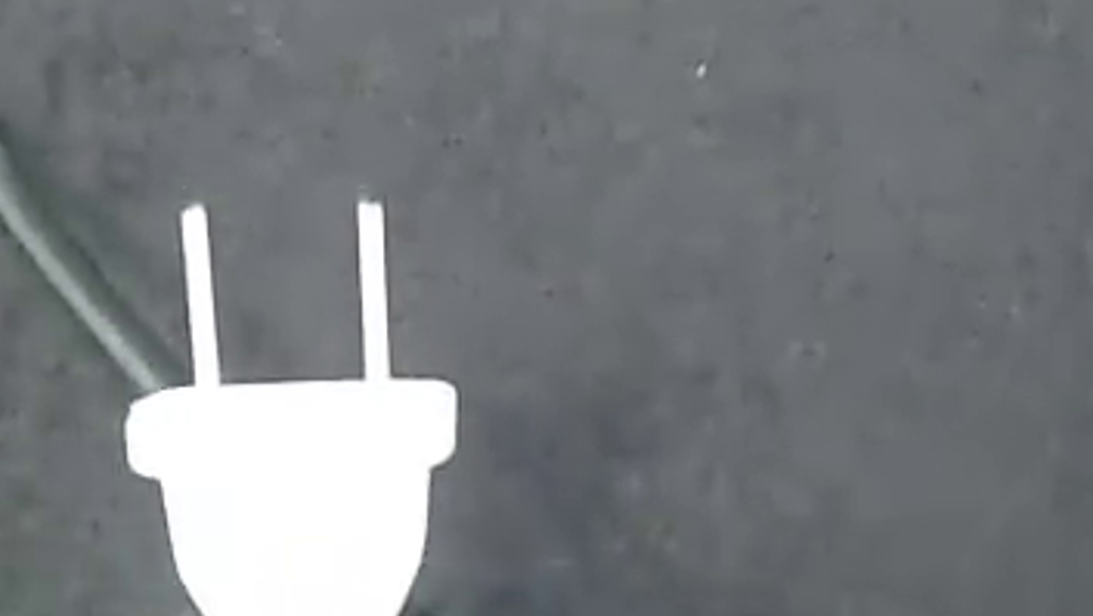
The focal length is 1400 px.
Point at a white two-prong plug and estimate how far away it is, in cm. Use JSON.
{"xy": [292, 484], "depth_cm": 11.0}
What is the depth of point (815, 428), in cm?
16.2
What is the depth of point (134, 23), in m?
0.163
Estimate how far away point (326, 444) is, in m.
0.108
